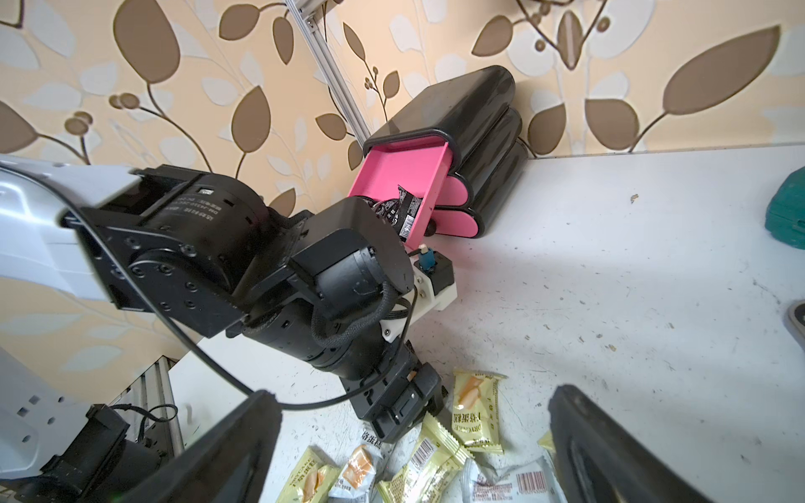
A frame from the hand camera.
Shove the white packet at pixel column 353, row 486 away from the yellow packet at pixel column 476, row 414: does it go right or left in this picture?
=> left
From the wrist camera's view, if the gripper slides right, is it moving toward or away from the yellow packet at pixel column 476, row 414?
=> toward
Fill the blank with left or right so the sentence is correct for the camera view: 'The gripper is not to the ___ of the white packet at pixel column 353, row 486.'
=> left
